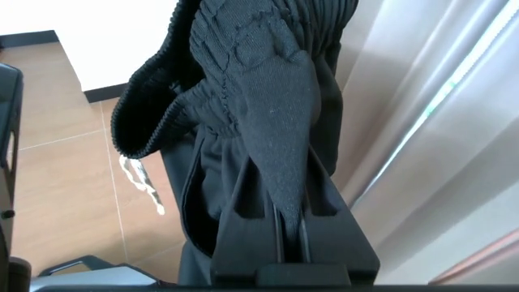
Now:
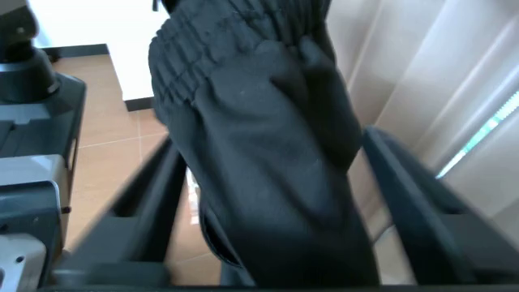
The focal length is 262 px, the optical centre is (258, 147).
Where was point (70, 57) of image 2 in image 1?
[14, 46]
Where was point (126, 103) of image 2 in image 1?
[85, 94]
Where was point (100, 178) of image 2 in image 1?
[65, 176]
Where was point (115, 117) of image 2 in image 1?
[73, 110]
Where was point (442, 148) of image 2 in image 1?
[404, 115]
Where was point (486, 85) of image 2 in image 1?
[441, 49]
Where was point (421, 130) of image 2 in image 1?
[384, 98]
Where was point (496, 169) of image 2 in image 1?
[453, 131]
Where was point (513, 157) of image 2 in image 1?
[467, 118]
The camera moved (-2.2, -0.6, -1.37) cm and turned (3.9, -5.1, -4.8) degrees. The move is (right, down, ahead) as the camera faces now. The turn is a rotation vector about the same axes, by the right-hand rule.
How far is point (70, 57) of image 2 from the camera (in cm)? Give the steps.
In image 1: (14, 46)
Lens distortion: too large to triangulate
Depth by eye ~ 190.1 cm
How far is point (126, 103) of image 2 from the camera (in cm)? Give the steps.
In image 1: (85, 94)
Lens distortion: small
Corrected for the turn = (85, 94) rotated by (-3.9, 5.1, 4.8) degrees = (122, 102)
Parallax in x = 122 - 126 = -4 px, too small to triangulate
Depth by eye ~ 161.2 cm
